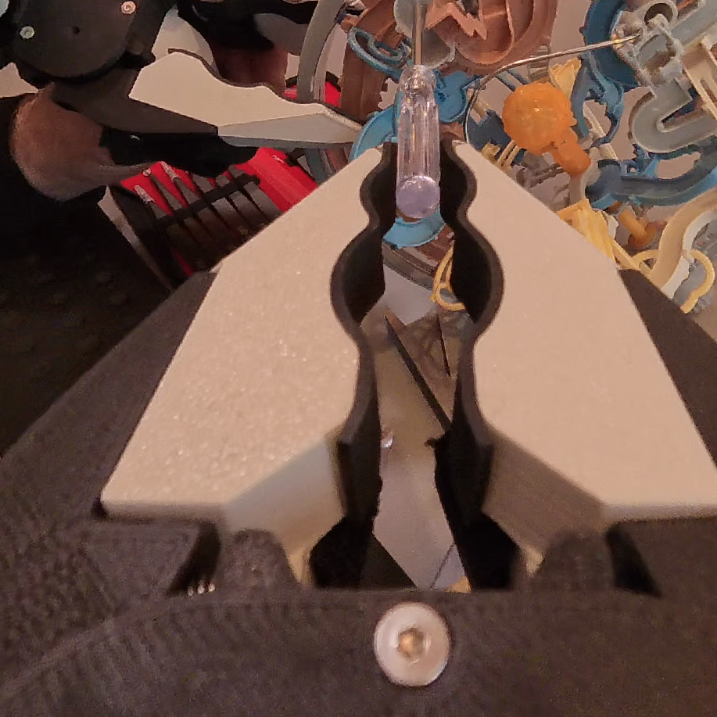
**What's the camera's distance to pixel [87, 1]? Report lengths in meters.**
approximately 0.245m

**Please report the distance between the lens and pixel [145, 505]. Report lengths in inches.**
approximately 2.8in

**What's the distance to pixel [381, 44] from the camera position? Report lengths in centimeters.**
approximately 22.2cm

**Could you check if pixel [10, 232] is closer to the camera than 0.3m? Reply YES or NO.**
NO

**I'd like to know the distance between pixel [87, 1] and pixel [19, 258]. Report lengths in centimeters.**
approximately 18.7cm

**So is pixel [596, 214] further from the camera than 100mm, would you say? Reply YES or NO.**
YES

